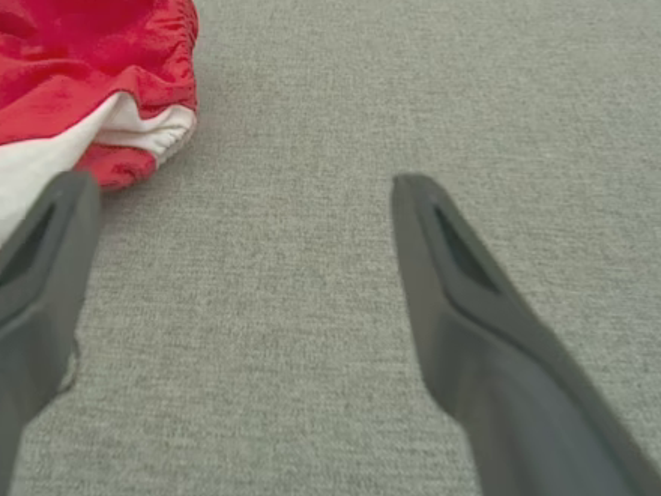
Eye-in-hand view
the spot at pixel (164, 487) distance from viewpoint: 0.181 metres
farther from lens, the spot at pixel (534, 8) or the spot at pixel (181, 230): The spot at pixel (534, 8)
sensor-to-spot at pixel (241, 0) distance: 0.354 metres
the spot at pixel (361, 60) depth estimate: 0.315 metres
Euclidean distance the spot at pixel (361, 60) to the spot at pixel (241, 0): 0.080 metres
